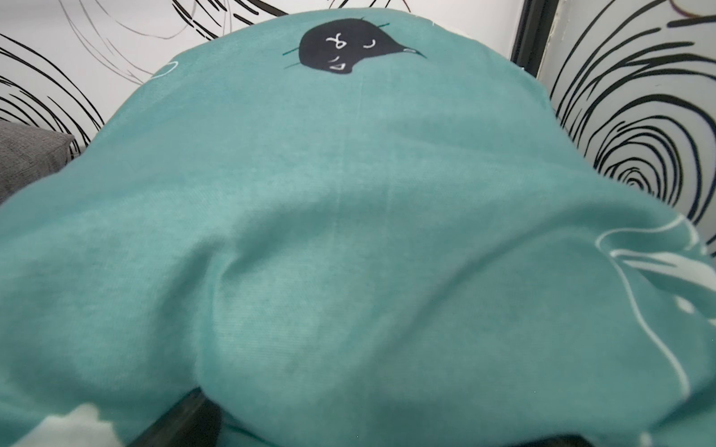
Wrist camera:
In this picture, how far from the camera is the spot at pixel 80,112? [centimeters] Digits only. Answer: 44.5
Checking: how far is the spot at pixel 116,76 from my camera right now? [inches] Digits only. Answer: 16.9
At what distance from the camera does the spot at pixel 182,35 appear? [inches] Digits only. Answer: 16.1
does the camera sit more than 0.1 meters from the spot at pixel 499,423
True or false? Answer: False
